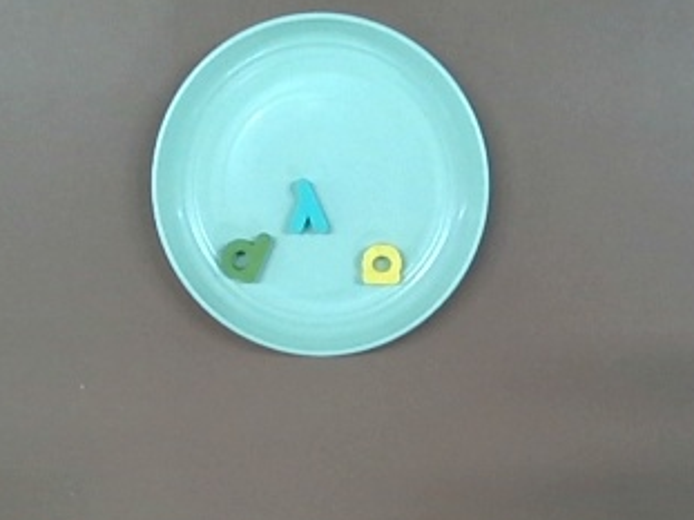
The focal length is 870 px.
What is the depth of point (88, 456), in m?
0.573
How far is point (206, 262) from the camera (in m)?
0.532
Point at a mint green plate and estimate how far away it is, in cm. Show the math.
Location: (331, 101)
Opposite edges: (320, 14), (320, 353)
Apparent size = 353 - 14 = 339 px
Physical size: about 19.8 cm
Distance = focal length * physical size / apparent size = 870 * 19.8 / 339 = 50.8 cm
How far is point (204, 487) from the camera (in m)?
0.578
